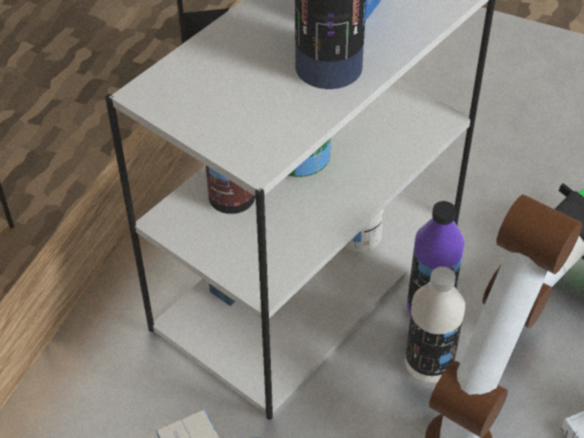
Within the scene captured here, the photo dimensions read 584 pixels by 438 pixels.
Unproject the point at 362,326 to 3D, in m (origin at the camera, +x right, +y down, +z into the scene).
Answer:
(0.100, 0.151, 1.513)

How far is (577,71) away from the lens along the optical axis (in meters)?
1.861

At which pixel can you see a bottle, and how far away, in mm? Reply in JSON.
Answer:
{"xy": [434, 327], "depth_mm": 1356}

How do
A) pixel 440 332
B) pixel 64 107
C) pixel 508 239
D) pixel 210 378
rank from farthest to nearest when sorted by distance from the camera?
pixel 64 107 > pixel 210 378 > pixel 440 332 > pixel 508 239

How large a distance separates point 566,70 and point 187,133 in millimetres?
947

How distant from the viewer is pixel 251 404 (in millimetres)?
1431

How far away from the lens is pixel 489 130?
1768 mm

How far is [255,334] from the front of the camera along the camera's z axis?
1490mm

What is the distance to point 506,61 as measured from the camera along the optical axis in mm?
1880

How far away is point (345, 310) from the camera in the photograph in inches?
59.67

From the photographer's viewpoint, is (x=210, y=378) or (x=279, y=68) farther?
(x=210, y=378)

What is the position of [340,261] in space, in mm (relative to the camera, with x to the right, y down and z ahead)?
(72, 62, 1574)

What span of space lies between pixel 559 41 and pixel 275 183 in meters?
0.991

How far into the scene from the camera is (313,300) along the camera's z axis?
152.7cm

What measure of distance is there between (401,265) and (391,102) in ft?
0.804

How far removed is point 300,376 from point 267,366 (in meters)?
0.136

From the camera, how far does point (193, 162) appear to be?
1724 mm

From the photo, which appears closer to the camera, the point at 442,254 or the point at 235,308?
the point at 442,254
